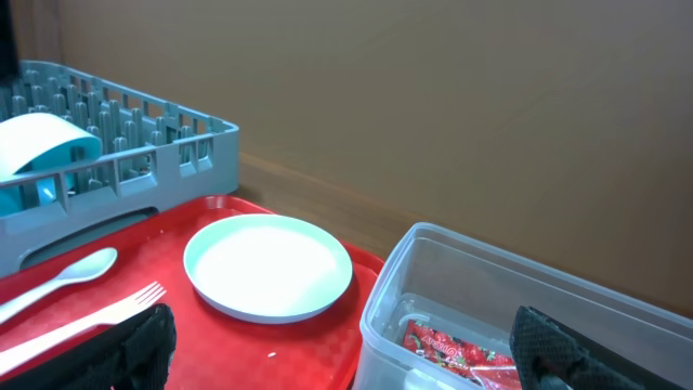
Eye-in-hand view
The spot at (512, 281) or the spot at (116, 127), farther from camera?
the spot at (116, 127)

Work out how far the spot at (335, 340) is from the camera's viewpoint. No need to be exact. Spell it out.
three hundred thirty millimetres

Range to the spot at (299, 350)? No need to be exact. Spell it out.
three hundred twelve millimetres

